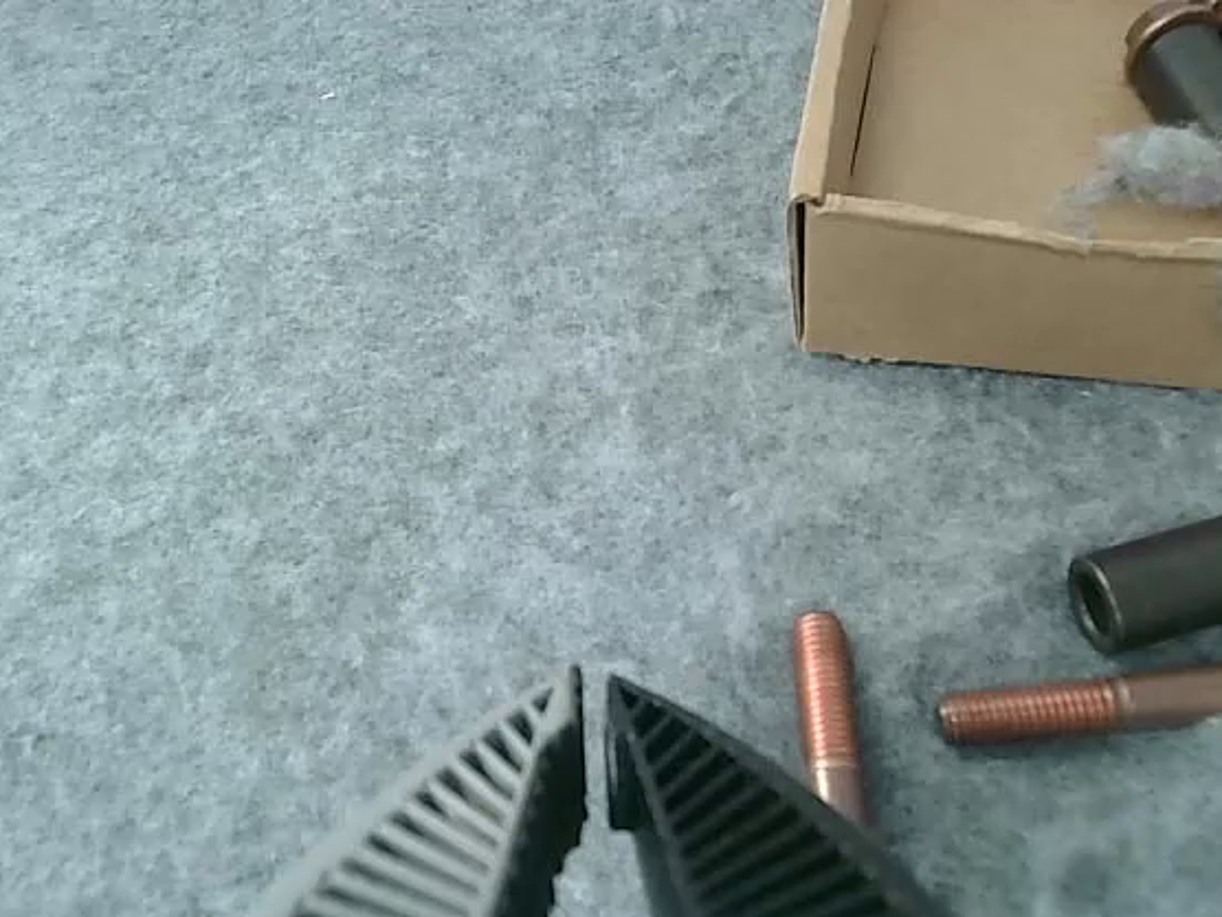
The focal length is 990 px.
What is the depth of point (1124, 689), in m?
0.156
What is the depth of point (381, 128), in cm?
26.1
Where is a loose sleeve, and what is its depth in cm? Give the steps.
Location: (1192, 575)
Opposite edges: (1176, 529), (1204, 628)
Size in pixels = √((1204 - 1176)² + (628 - 529)²) = 103 px
Real size ≈ 1.6 cm
Depth = focal length × real size / size in pixels = 990 × 1.6 / 103 = 15.4 cm
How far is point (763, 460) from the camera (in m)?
0.194
